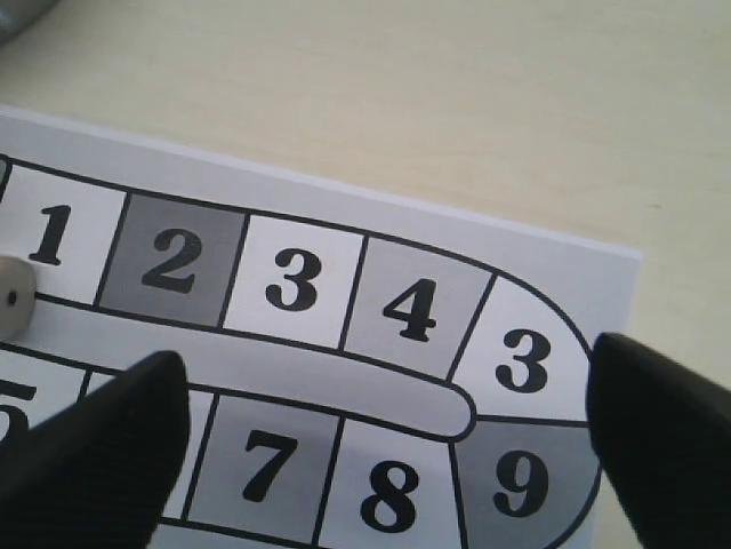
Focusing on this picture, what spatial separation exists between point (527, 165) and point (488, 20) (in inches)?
2.49

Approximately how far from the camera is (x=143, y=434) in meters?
0.100

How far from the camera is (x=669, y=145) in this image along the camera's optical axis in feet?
0.736

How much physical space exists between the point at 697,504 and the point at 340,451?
135 mm

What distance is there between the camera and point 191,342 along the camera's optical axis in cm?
20.7

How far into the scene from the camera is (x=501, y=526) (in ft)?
0.653

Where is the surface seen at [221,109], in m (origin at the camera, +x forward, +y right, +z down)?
(0.222, -0.056, -0.056)

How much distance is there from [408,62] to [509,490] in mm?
166

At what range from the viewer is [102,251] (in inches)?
8.32

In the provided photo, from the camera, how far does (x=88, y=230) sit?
8.36 inches

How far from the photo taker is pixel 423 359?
0.681 ft

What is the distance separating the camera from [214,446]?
201 mm

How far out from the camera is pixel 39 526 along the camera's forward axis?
71 mm

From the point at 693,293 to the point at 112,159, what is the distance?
0.227m

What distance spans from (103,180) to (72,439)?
0.156 m

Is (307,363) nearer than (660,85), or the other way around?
(307,363)

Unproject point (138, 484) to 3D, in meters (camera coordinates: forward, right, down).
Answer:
(0.099, -0.039, 0.041)

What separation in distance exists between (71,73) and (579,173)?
0.203m

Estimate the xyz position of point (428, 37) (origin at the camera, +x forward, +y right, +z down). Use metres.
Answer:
(0.230, 0.026, -0.087)
